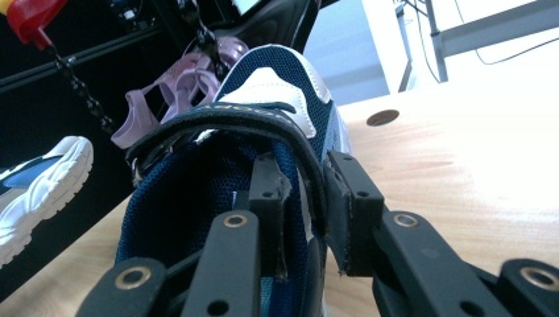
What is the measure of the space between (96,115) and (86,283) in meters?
0.244

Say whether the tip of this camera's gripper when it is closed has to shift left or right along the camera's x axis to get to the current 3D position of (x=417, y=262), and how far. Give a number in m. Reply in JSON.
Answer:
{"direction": "right", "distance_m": 0.018}

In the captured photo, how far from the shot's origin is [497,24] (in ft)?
4.419

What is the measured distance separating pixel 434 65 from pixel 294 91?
5.825 feet

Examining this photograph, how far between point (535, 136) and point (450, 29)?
145.5cm

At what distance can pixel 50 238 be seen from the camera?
3.290 feet

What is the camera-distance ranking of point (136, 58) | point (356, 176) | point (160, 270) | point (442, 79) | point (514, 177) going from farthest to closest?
point (442, 79)
point (136, 58)
point (514, 177)
point (356, 176)
point (160, 270)

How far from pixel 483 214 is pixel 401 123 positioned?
19.8 centimetres

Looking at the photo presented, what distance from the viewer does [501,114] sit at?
1.056 feet

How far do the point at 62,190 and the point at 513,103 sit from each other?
580mm

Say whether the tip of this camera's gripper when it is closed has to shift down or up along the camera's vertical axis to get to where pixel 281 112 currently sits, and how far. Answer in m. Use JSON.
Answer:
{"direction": "up", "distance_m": 0.022}

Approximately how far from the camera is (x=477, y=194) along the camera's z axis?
24.5 cm

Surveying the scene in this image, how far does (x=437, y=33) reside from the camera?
1454 millimetres

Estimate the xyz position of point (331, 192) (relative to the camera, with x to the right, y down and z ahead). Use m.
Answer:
(0.017, 0.011, 0.090)

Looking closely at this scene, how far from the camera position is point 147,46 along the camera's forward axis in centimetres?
140.6

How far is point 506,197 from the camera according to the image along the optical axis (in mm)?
232

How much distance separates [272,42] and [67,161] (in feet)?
1.051

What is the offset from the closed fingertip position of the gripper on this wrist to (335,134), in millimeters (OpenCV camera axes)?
(21, -19, 37)

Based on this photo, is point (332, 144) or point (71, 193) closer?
point (332, 144)

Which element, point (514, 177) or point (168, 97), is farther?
point (168, 97)

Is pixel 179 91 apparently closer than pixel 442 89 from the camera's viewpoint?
Yes

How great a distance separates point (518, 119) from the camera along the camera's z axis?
30.3 cm

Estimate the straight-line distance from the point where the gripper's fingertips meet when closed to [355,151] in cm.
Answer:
29.7

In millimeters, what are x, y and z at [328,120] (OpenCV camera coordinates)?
(26, -19, 146)

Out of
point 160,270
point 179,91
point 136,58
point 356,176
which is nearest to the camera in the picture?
point 160,270

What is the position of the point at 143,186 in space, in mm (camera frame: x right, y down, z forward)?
(-49, 11, 104)

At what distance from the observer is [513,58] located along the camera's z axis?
5.537ft
